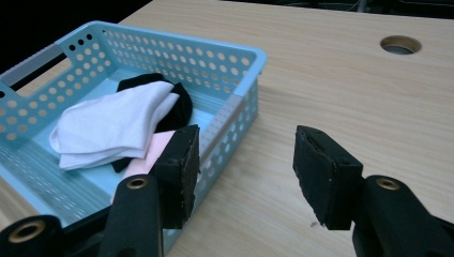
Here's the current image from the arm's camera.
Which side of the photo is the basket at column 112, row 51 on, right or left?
left
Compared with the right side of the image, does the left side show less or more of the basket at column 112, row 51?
more
